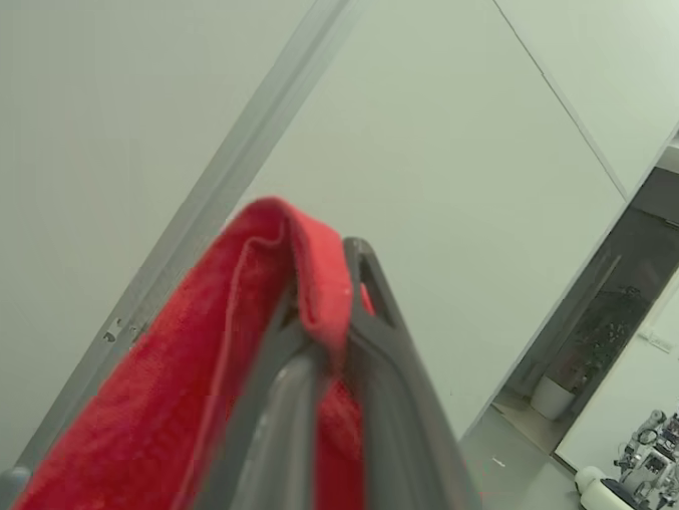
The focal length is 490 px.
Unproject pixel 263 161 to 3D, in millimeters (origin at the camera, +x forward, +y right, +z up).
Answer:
(710, -110, 140)

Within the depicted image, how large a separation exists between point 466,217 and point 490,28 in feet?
1.209

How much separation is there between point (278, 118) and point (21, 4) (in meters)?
0.336

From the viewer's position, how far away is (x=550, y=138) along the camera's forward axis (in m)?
1.076

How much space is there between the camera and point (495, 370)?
132.7cm

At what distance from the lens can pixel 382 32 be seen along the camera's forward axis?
740mm

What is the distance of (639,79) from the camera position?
3.838ft

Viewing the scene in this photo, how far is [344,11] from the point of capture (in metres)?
0.684

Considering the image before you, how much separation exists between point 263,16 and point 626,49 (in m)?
0.908

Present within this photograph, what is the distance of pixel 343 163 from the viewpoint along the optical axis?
80.3cm

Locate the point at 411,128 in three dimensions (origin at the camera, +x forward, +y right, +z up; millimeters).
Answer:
(851, 129, 225)

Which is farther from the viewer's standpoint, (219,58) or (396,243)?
(396,243)

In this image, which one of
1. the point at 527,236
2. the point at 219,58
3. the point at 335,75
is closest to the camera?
the point at 219,58

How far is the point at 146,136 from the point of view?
1.964 feet

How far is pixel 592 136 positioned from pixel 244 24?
2.995ft

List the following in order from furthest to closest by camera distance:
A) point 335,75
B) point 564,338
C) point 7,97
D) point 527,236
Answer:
point 564,338
point 527,236
point 335,75
point 7,97

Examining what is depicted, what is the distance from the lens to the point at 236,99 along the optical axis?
2.112 feet

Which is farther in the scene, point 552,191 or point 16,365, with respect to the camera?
point 552,191

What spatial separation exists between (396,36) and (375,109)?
118 millimetres

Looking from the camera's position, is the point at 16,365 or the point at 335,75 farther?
the point at 335,75

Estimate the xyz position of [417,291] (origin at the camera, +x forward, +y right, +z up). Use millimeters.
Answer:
(1029, 165, -73)

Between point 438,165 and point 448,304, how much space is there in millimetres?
342

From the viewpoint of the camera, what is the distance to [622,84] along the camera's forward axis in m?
1.144
